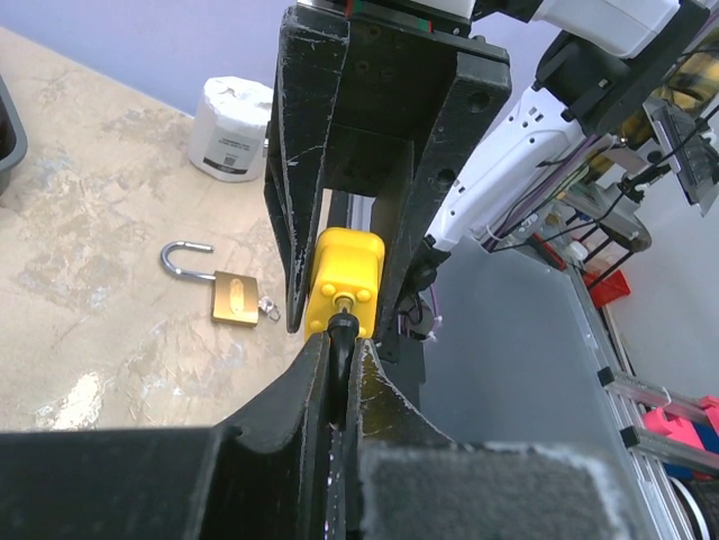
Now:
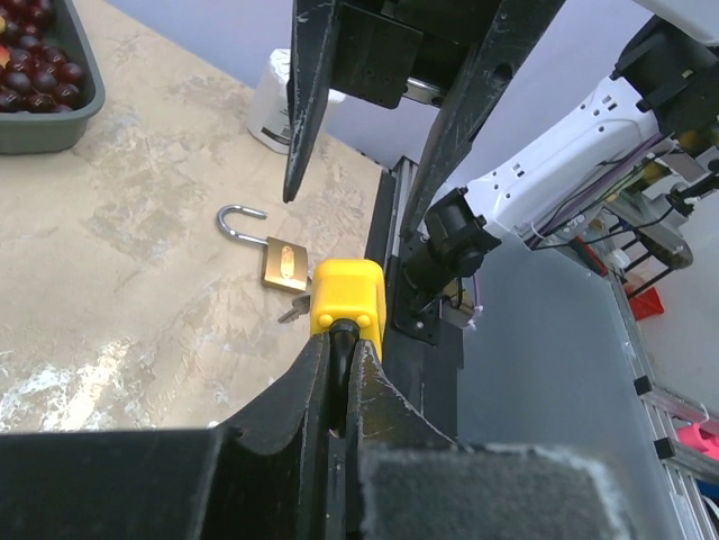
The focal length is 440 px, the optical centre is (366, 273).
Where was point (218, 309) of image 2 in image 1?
[166, 353]
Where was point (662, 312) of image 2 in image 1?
[629, 293]
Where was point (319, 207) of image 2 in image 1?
[269, 233]
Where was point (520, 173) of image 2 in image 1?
[461, 189]
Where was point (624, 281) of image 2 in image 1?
[583, 272]
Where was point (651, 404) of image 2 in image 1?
[615, 393]
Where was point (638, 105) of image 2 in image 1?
[563, 115]
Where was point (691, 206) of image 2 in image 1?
[641, 193]
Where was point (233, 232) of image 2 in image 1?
[178, 270]
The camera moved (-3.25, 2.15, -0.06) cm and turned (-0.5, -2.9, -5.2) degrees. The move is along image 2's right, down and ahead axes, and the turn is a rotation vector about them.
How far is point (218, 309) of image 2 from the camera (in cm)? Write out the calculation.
In image 1: (166, 353)
Lens distortion: small
With the camera's turn undone = (166, 353) rotated by (0.5, 2.9, 5.2) degrees = (186, 330)
Shift in x = 186 - 218 = -32 px
Pixels from centre = 186 - 366 = -180 px
Depth = (focal length · move right - pixels from centre · move ahead) / shift = (440 · (-3.25) - (-180) · (-0.06)) / (-32) = (-1430 - 10.8) / (-32) = -1440.8 / (-32) = 45.0 cm
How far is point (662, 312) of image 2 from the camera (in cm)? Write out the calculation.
In image 1: (629, 293)
Lens distortion: small
With the camera's turn undone = (629, 293) rotated by (0.5, 2.9, 5.2) degrees = (657, 315)
Shift in x = 657 - 662 = -5 px, too small to triangulate
Depth by eye ≈ 254.8 cm
